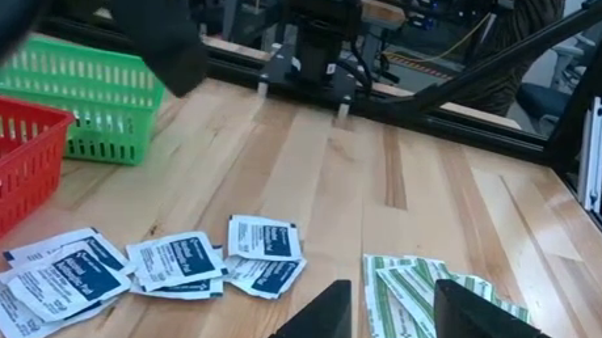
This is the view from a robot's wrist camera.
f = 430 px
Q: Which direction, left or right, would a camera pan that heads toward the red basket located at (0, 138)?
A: left
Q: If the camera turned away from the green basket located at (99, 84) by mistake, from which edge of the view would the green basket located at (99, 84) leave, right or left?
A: left
